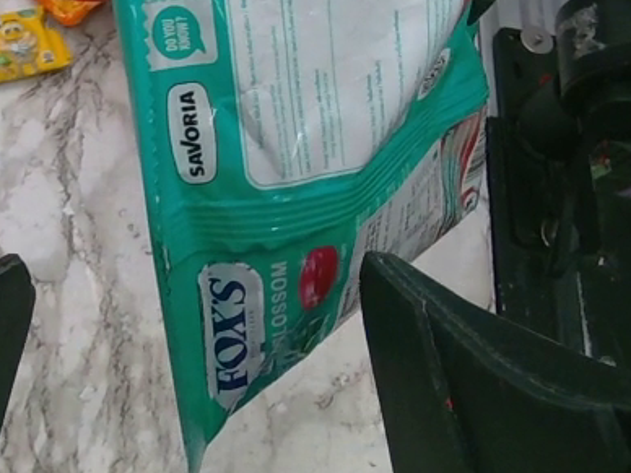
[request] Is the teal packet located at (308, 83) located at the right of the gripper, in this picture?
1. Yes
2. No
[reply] 1.
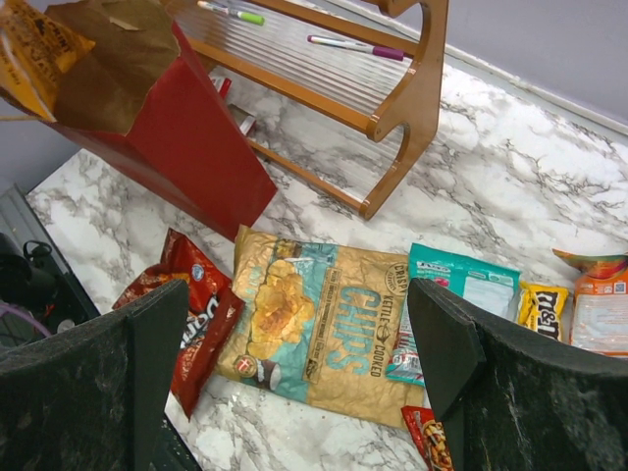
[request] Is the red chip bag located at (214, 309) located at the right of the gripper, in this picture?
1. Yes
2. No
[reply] 2.
